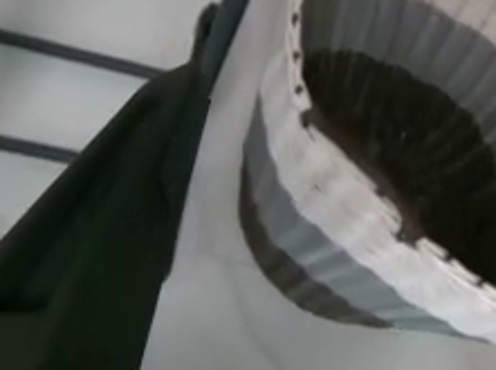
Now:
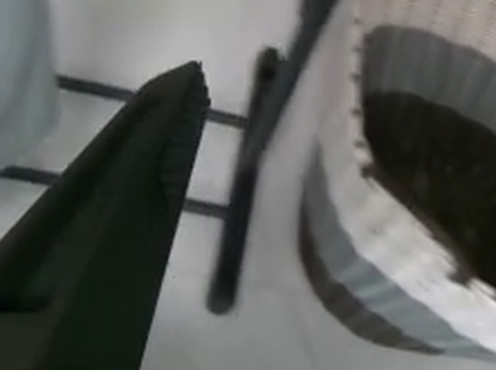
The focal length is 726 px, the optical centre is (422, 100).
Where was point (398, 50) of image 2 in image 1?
[349, 4]
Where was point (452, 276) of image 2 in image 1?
[398, 235]
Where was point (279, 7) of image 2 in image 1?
out of view
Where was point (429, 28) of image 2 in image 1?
out of view
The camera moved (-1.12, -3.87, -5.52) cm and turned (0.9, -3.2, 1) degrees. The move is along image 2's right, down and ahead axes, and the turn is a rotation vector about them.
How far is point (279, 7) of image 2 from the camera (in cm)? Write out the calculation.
Same point in image 1: out of view, so can't triangulate
Estimated depth ≈ 123.6 cm
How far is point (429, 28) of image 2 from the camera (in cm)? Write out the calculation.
Same point in image 1: out of view, so can't triangulate
Estimated depth ≈ 93.6 cm
